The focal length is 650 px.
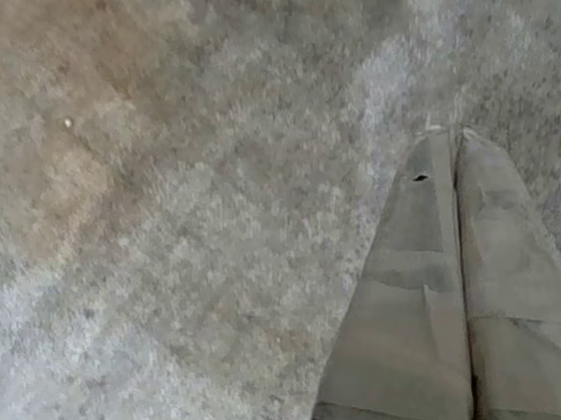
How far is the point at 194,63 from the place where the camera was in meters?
0.53

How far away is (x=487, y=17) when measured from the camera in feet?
1.56

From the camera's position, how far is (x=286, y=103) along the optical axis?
0.52 m

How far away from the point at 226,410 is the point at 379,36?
0.34 meters

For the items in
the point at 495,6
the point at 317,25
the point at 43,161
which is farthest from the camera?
the point at 43,161

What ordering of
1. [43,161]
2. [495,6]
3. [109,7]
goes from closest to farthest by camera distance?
[495,6] → [109,7] → [43,161]

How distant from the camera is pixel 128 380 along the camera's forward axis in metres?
0.60

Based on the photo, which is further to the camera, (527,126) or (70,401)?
(70,401)

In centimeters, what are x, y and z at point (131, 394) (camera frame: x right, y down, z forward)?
(-12.6, 16.1, 59.9)

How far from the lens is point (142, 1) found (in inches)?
20.93

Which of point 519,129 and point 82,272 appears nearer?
point 519,129

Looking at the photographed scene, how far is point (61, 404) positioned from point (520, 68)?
491 mm

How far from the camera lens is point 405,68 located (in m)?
0.49

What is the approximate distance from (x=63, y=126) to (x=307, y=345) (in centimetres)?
27.3

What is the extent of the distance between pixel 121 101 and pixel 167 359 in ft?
0.73

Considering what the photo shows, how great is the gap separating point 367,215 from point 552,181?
0.15 meters

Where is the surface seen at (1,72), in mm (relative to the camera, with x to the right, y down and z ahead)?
(-225, -114, 569)

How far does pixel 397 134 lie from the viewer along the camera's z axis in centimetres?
50.6

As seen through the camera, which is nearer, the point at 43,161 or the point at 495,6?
the point at 495,6

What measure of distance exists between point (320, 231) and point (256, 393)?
155 millimetres

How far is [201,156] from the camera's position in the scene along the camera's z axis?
54.5 cm

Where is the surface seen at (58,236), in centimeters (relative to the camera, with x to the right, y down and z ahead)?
(-18.4, 2.2, 58.5)

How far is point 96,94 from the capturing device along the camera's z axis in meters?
0.55
